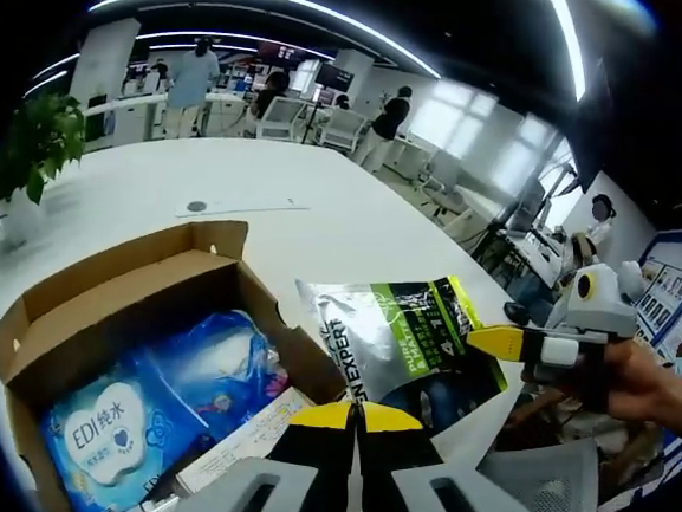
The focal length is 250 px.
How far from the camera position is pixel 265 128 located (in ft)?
7.320

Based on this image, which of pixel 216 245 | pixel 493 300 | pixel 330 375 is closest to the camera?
pixel 330 375

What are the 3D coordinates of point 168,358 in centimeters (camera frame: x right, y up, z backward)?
(-15.0, -8.1, -16.2)

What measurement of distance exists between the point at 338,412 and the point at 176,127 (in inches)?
114.56

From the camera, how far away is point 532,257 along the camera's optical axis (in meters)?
0.693

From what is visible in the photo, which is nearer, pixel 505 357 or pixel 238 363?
pixel 505 357

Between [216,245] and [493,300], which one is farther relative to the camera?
[493,300]

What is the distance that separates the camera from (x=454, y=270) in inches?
23.06

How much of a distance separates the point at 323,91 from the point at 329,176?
2991 millimetres

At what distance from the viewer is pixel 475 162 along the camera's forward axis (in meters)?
3.740

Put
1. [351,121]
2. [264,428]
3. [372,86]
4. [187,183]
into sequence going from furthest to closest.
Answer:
1. [372,86]
2. [351,121]
3. [187,183]
4. [264,428]

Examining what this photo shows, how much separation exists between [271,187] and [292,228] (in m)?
0.187

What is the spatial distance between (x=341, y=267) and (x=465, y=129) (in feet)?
15.201

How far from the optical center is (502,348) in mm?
153

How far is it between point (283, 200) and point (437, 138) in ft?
14.880

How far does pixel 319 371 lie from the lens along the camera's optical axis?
182mm

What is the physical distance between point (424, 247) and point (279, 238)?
14.69 inches

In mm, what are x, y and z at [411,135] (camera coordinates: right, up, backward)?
(1343, 2425, -4387)

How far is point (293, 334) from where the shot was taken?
0.634ft

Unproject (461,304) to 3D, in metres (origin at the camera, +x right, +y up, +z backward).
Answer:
(0.104, -0.040, -0.194)

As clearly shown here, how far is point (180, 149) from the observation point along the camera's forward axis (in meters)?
0.642

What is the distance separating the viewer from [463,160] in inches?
152.01

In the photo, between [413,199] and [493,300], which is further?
[413,199]
